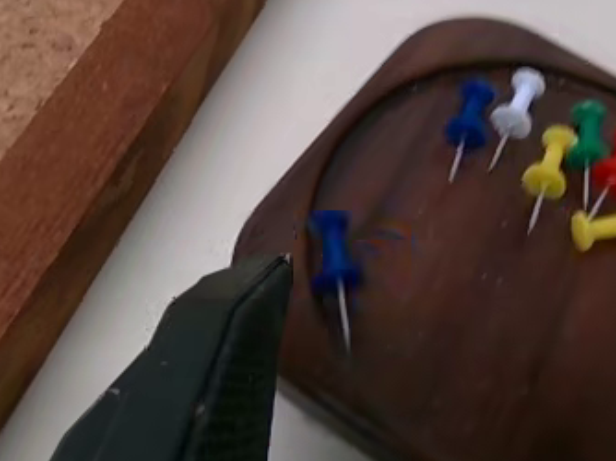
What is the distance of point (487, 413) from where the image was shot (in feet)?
0.40

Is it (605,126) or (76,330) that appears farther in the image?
(605,126)

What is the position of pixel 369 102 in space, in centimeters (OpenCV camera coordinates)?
(1.3, -2.7, 15.1)

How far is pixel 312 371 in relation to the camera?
12.4cm

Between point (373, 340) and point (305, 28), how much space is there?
76mm

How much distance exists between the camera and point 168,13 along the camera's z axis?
0.490 feet

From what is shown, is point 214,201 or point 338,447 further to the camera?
point 214,201

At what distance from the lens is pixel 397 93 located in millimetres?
154

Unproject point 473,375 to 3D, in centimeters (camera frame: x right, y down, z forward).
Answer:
(2.9, 2.5, 12.6)

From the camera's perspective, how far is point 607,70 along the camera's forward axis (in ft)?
0.52

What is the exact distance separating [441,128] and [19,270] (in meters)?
0.08

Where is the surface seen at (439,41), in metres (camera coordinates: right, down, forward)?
(0.030, -0.042, 0.160)

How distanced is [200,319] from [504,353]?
0.07m

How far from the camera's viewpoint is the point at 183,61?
5.67 inches

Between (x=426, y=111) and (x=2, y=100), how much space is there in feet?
0.27

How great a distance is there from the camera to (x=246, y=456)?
79 millimetres

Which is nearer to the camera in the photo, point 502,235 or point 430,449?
point 430,449

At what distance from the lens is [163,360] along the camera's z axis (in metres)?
0.07

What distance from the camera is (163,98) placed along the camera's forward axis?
0.14m

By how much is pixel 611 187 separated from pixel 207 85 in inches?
3.39

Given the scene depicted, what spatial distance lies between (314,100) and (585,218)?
0.203ft
